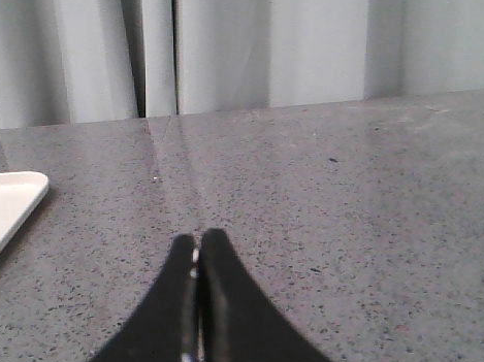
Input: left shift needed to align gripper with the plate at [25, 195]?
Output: yes
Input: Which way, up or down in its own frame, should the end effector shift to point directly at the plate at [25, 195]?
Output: down
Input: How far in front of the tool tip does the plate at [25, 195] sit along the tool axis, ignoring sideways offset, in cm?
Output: 29.5
